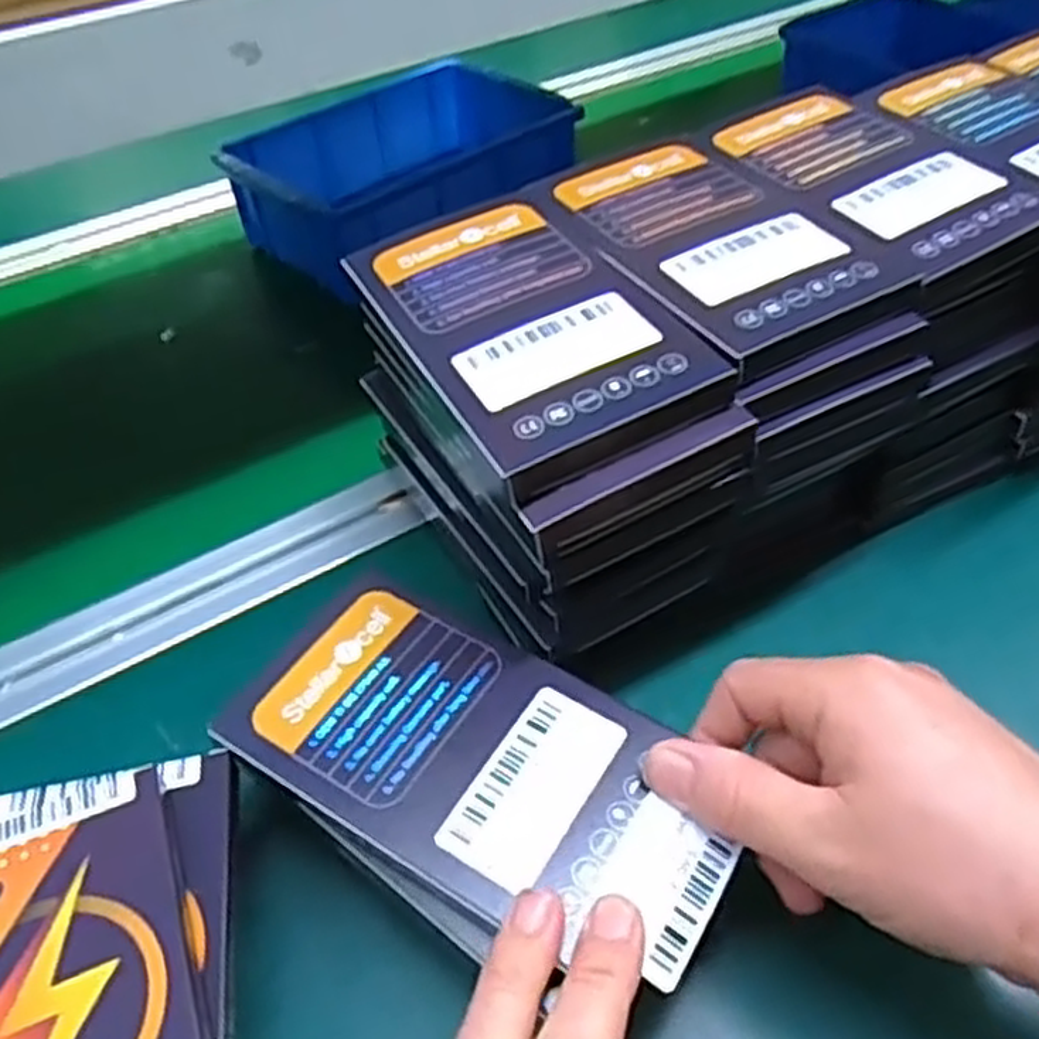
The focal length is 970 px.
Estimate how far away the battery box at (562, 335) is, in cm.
31.9
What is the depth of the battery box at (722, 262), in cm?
34.6
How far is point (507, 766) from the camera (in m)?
0.282
